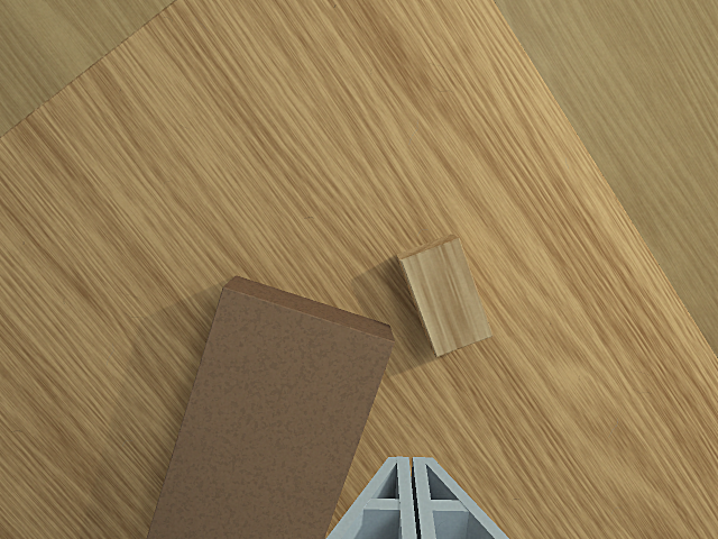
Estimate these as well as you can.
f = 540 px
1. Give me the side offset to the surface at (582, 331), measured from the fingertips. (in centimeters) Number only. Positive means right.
+16.5
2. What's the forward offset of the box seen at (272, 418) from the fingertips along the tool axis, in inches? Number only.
8.9
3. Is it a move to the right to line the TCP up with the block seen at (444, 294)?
yes
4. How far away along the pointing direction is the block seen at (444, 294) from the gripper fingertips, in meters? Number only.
0.267
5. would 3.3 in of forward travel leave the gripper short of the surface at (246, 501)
yes
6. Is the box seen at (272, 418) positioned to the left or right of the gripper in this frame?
left
